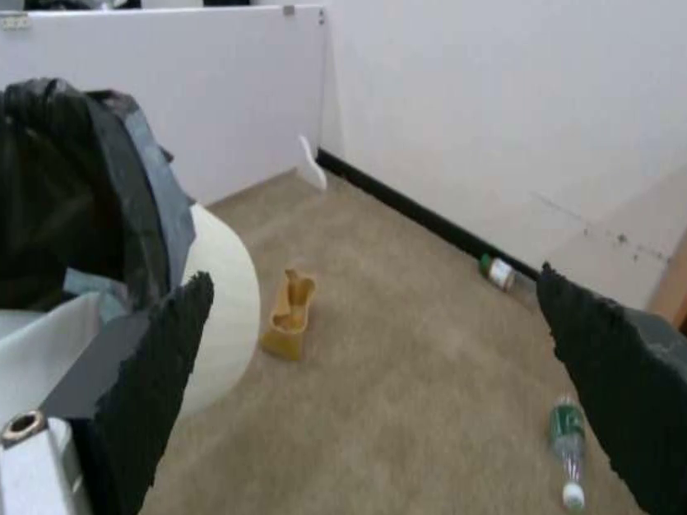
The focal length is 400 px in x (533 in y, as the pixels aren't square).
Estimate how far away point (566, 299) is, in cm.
10.9
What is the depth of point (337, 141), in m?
1.457
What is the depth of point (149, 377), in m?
0.086
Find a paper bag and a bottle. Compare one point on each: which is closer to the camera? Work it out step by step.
Paper bag: at (290, 312), depth ≈ 86.1 cm
Bottle: at (571, 453), depth ≈ 73.2 cm
Compare the depths: 73.2 < 86.1
Closer to the camera: bottle
